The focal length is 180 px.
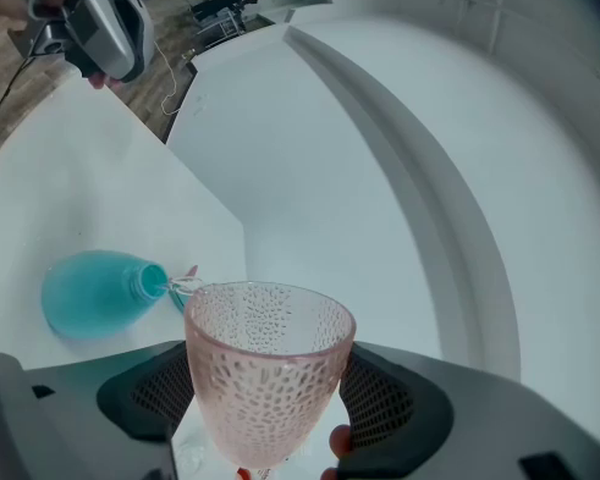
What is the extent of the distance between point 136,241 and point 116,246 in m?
0.04

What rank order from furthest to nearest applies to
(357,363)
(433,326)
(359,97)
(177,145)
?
(177,145)
(359,97)
(433,326)
(357,363)

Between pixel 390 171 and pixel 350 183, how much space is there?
183mm

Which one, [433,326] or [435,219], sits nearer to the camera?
[433,326]

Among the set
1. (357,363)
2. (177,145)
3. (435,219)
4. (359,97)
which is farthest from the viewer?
(177,145)

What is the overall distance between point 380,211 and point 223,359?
0.71 meters

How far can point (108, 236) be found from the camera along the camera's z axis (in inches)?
6.25

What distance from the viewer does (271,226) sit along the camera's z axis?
711 mm

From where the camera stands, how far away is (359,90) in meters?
0.97

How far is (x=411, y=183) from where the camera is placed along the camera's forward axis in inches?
26.99

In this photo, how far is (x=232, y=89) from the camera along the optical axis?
1380mm

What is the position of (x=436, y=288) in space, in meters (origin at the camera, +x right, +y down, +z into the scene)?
(0.441, 0.147, 0.522)

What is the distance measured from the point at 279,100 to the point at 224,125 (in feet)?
1.37

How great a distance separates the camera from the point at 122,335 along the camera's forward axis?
145 millimetres

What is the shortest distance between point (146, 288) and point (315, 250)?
1.884 feet

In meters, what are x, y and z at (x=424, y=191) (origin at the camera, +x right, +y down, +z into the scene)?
(0.490, -0.192, 0.663)

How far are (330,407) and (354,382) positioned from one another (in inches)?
22.30

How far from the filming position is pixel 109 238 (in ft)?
0.53

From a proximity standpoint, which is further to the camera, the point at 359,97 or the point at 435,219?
the point at 359,97

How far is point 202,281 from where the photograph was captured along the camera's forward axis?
12.46 inches

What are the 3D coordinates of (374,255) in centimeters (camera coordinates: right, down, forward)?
(24.8, 5.0, 60.0)

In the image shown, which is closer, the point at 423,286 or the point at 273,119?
the point at 423,286

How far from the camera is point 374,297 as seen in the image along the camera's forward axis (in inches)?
21.58
